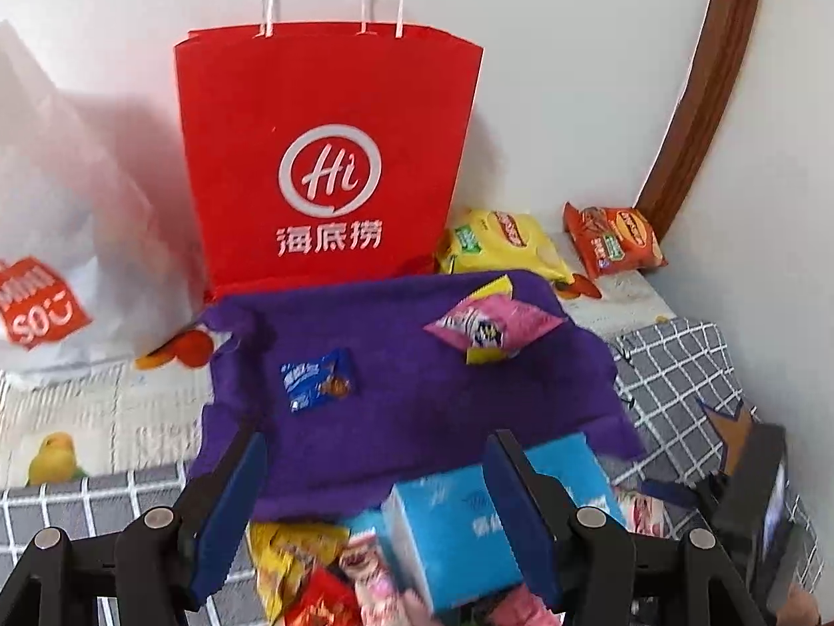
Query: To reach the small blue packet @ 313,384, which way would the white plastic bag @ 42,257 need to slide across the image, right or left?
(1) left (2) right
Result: (2) right
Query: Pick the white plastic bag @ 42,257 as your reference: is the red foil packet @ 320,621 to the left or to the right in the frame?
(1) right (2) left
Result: (1) right
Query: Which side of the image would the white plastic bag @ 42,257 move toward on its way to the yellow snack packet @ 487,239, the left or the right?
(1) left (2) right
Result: (2) right
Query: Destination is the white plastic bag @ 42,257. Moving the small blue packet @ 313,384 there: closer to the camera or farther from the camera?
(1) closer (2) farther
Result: (1) closer
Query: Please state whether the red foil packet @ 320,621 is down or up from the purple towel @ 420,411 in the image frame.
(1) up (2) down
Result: (2) down
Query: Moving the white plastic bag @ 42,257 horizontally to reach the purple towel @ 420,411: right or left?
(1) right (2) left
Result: (1) right
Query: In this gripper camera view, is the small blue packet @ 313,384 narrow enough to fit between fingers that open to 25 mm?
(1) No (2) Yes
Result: (1) No
